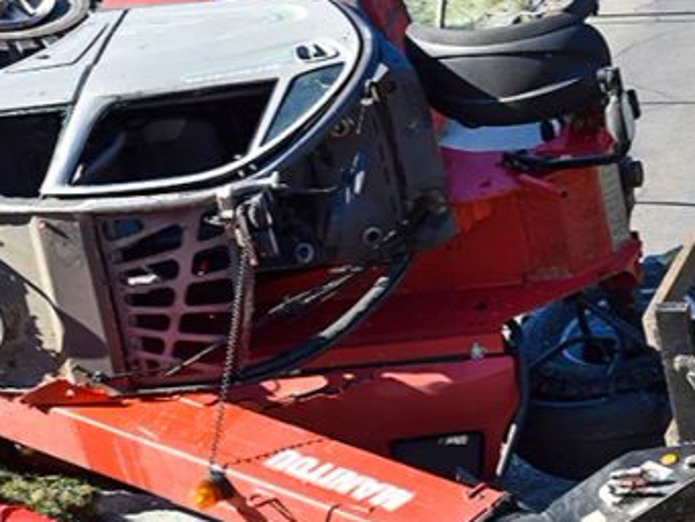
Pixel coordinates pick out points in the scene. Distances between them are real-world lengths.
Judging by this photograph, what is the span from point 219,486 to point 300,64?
179 cm

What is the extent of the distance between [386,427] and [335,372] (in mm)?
327

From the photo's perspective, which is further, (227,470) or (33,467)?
(33,467)

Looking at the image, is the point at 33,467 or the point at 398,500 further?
the point at 33,467

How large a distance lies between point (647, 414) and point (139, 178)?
94.5 inches

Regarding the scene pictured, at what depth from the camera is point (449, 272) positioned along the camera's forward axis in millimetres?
10486

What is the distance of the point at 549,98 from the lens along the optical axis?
1020 cm

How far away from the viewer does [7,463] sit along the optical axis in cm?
1092

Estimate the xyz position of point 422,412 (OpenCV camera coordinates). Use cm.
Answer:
(31, 62, 982)

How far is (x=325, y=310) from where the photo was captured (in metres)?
10.2

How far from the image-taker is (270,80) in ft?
31.8

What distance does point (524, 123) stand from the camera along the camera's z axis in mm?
10332

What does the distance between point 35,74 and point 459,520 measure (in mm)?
2948

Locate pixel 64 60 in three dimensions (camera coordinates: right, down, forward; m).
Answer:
(-1.22, -0.86, 10.33)

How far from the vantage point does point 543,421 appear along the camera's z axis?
10.4 meters

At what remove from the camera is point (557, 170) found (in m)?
10.5

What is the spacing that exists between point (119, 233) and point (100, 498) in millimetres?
1719

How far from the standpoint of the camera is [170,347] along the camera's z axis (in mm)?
9490

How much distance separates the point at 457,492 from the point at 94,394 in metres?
1.84

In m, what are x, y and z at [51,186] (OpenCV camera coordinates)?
(-1.16, -0.29, 9.41)
